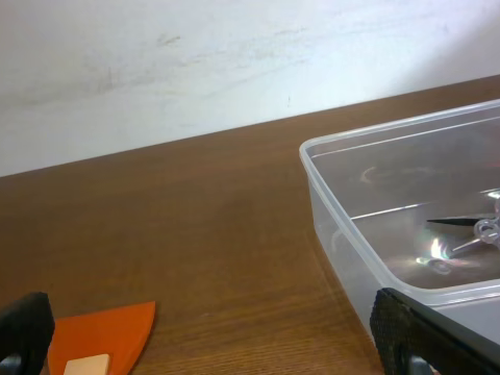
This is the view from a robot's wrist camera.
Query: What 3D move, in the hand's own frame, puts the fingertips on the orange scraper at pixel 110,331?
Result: It's 8.9 centimeters to the left, 16.7 centimeters down and 13.5 centimeters forward.
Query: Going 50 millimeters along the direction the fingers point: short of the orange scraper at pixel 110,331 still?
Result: Yes.
